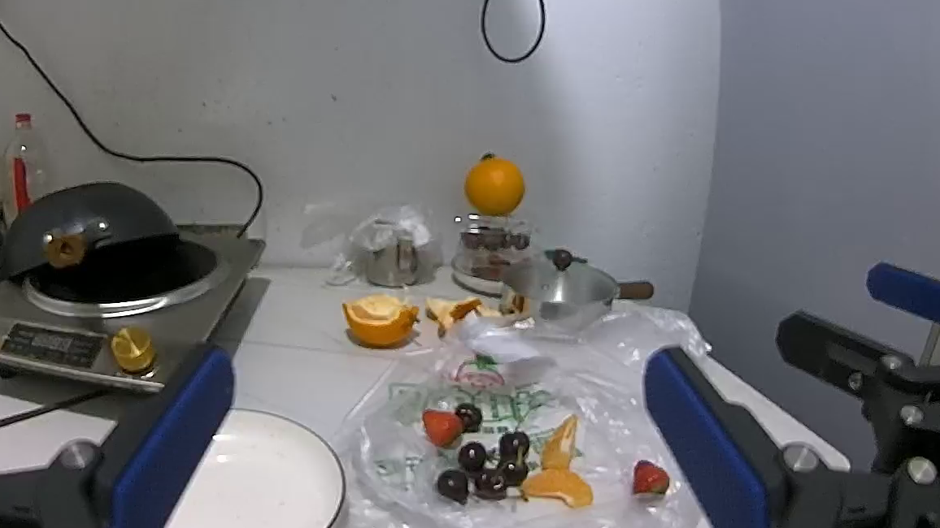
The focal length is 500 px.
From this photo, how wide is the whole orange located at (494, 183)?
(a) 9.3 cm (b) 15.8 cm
a

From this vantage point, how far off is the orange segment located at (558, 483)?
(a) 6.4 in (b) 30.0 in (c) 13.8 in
c

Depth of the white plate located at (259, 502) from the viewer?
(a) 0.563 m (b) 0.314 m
b

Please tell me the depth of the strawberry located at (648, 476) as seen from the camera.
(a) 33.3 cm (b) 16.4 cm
a

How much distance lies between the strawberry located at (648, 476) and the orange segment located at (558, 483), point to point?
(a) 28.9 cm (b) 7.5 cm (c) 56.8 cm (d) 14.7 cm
b

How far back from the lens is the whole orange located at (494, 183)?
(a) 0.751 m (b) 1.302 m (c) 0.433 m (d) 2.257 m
a

